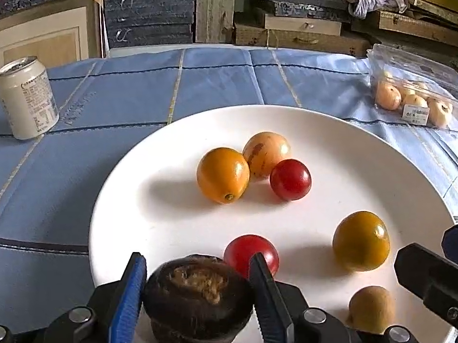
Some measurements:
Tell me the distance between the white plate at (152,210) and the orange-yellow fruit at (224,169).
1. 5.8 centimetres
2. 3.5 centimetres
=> 1. 5.8 centimetres
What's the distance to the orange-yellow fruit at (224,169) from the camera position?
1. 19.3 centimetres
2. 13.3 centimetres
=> 1. 19.3 centimetres
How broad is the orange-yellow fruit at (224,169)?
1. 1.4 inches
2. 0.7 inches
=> 1. 1.4 inches
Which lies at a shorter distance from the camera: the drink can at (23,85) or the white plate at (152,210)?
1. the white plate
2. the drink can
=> 1. the white plate
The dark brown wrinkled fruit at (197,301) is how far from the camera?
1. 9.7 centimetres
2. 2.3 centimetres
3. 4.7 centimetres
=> 1. 9.7 centimetres
